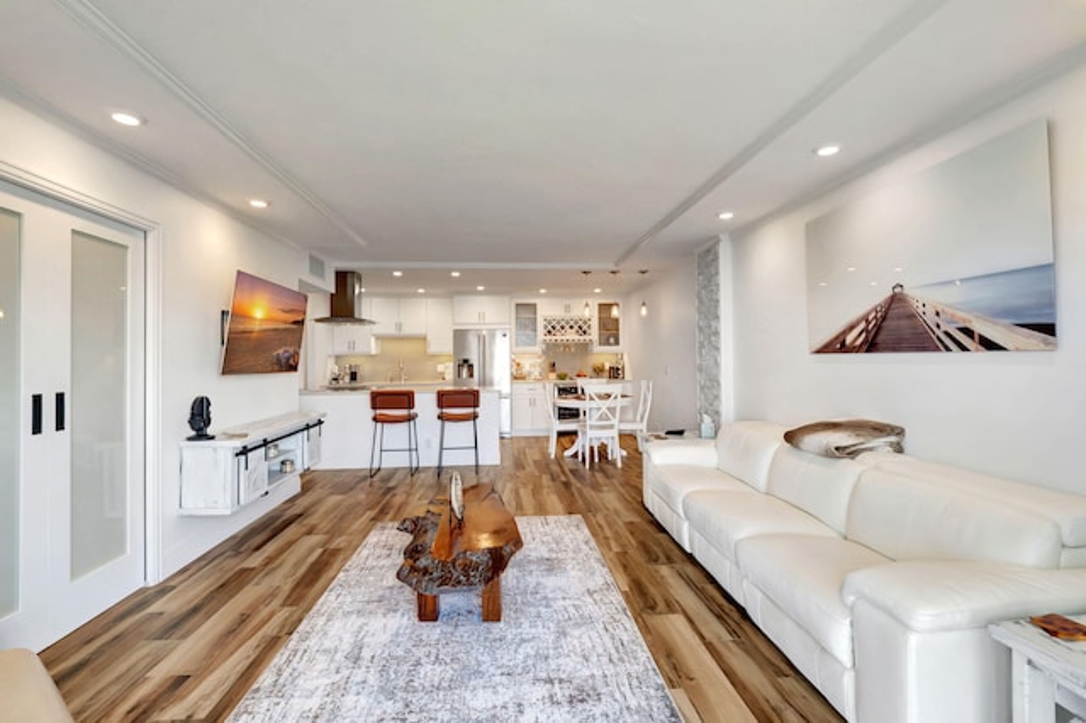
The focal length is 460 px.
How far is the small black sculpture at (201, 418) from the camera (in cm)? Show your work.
Edge pixels: (200, 395), (201, 440)
Actual size ≈ 30.3 cm
Size in pixels = √((201 − 200)² + (440 − 395)²) = 45 px
Distance = focal length × actual size / size in pixels = 460 × 30.3 / 45 = 309.7 cm
